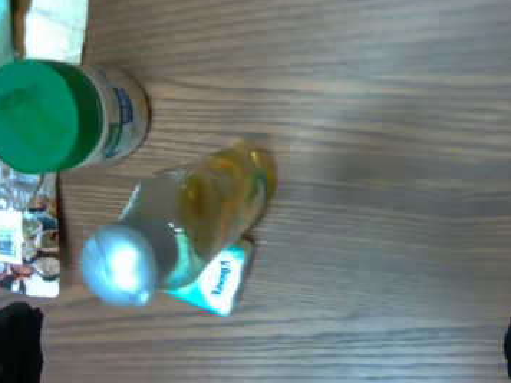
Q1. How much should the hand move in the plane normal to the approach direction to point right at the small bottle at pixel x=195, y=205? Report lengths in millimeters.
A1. 40 millimeters to the left, then 32 millimeters down.

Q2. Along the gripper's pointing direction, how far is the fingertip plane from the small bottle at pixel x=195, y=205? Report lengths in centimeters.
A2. 10.5 centimeters.

